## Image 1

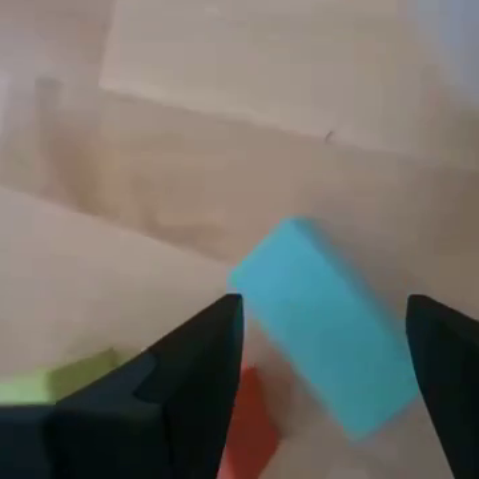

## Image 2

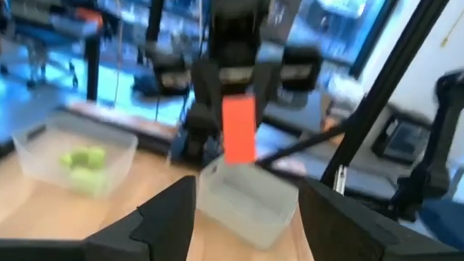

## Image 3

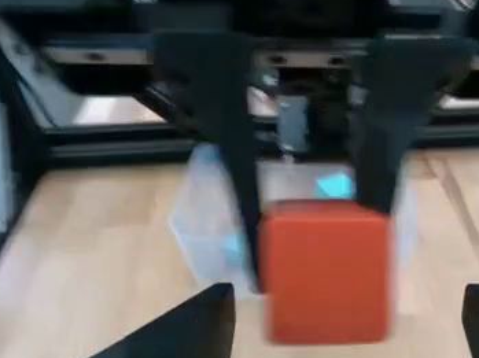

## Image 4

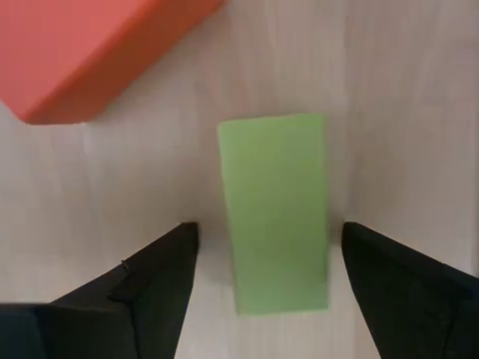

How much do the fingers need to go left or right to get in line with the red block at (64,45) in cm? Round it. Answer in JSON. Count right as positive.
{"right_cm": -5}
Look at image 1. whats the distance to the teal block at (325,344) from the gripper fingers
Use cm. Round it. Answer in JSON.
{"estimate_cm": 2}
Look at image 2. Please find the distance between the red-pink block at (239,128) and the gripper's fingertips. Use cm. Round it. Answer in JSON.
{"estimate_cm": 16}
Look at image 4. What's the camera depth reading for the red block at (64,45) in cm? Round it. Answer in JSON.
{"estimate_cm": 7}
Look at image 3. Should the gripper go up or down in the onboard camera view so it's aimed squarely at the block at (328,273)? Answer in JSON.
{"estimate": "up"}
